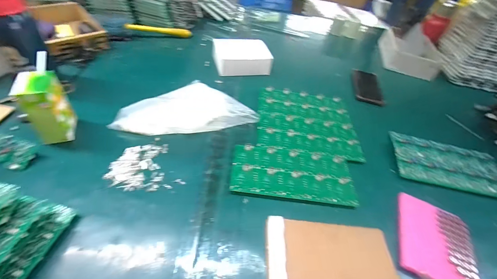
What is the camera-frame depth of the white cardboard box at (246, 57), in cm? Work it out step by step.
Opposite edges: (212, 57), (273, 57)
Physical span across the view ≈ 17.2 cm
Span in the image = 273 - 212 = 61 px
Focal length ≈ 240 px
Depth = focal length · physical span / span in the image = 240 · 17.2 / 61 = 67.7 cm
